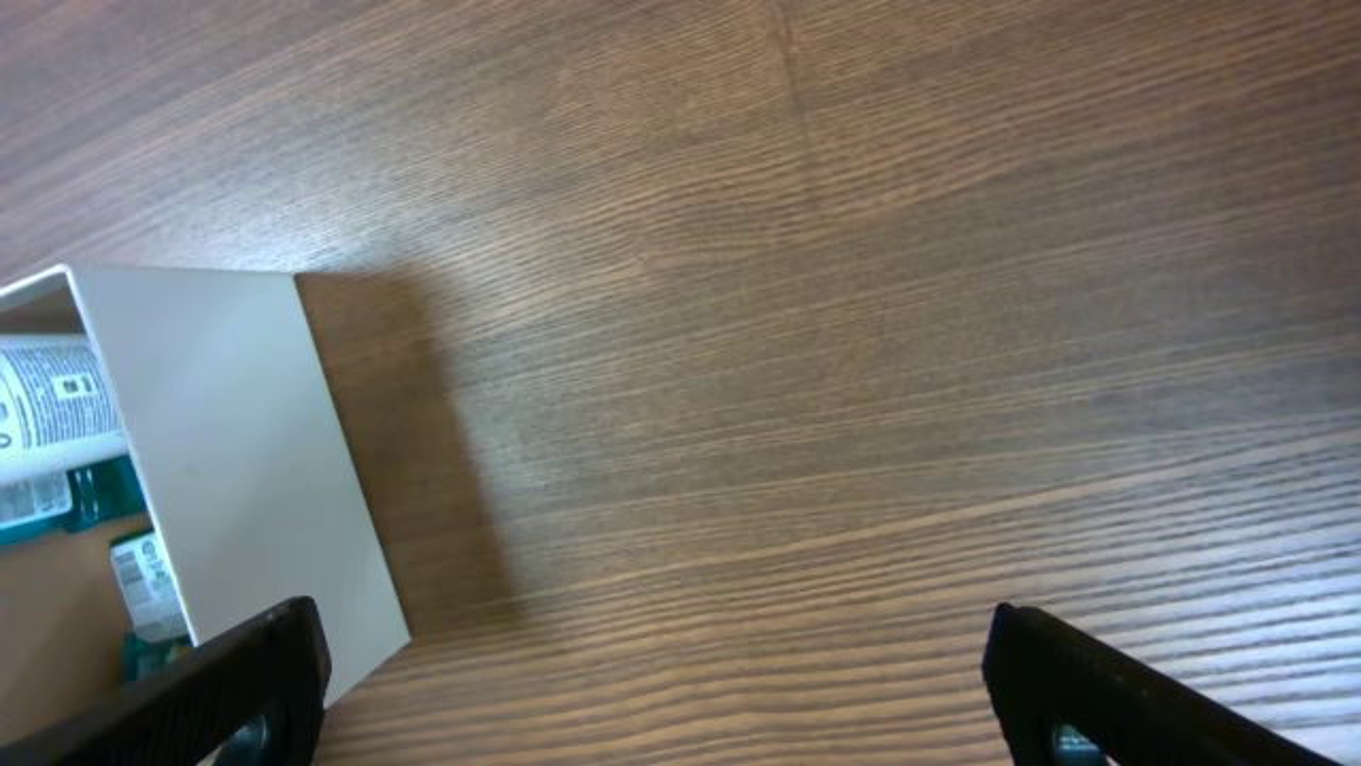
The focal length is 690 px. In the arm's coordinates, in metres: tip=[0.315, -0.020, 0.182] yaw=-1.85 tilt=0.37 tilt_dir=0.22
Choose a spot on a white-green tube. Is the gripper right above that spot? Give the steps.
White-green tube: at (58, 413)
Going straight down, the gripper lands at: (765, 418)
Gap right in the image ≈ -0.250 m
Gap up in the image ≈ 0.007 m
Image right, in the arm's axes = (cos(yaw), sin(yaw)) = (cos(-1.85), sin(-1.85)) = (-0.276, -0.961)
Image up, in the arm's axes = (-sin(yaw), cos(yaw)) = (0.961, -0.276)
Move = gap right × image right + gap up × image up = -0.250 × (-0.276, -0.961) + 0.007 × (0.961, -0.276) = (0.076, 0.238) m
Goal = tip + move = (0.315, -0.020) + (0.076, 0.238) = (0.391, 0.218) m
Distance to move = √(0.076² + 0.238²) = 0.250 m
Lined up (within 0.02 m)? 0.250 ≥ 0.02, so no
